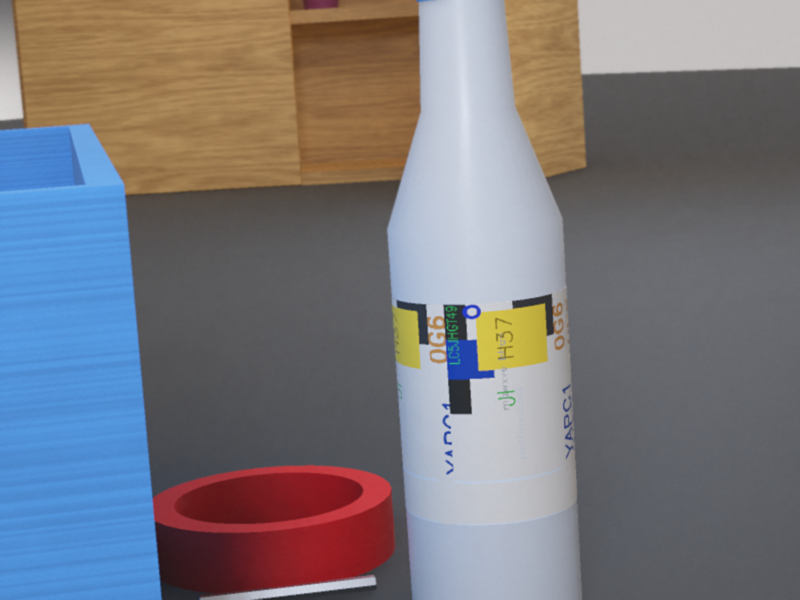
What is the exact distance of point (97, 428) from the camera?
0.46m

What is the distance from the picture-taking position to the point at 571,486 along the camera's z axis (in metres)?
0.60

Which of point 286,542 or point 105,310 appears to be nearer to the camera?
point 105,310

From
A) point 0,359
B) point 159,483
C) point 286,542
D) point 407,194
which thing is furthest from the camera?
point 159,483

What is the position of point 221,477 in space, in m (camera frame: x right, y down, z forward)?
(-0.075, 0.075, 0.734)

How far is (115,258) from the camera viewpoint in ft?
1.50

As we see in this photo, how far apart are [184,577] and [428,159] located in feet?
0.65

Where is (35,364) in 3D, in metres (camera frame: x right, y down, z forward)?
(-0.096, 0.017, 0.458)

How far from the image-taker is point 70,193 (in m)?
0.45

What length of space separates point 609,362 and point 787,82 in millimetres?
3729

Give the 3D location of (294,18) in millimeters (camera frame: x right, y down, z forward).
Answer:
(-145, -387, 2397)

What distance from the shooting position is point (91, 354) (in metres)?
0.46

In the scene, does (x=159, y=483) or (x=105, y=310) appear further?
(x=159, y=483)

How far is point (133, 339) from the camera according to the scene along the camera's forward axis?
0.46 metres

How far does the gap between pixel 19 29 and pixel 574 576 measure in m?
1.96

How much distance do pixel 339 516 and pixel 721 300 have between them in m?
0.64

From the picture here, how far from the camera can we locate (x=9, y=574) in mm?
464

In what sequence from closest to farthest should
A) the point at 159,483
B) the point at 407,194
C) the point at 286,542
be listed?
1. the point at 407,194
2. the point at 286,542
3. the point at 159,483

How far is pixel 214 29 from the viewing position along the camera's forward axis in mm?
2392

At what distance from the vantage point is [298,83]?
257.0cm

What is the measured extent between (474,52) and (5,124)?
4894mm

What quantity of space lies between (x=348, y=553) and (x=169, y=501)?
0.08 metres
